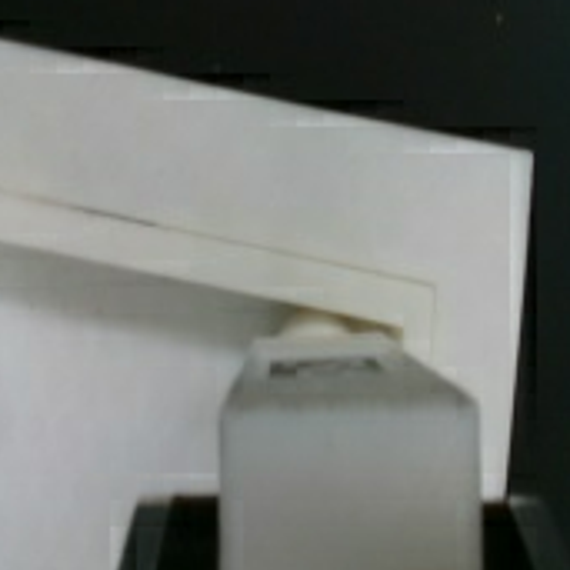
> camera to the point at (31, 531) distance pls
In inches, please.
Approximately 6.4 inches.
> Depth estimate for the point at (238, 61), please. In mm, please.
Approximately 151 millimetres.
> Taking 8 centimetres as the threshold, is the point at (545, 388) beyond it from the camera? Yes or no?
Yes.
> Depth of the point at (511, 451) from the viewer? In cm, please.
Approximately 15.6 centimetres.
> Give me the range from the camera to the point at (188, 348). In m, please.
Approximately 0.155 metres.
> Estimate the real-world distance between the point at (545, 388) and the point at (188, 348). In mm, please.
Approximately 105 millimetres.
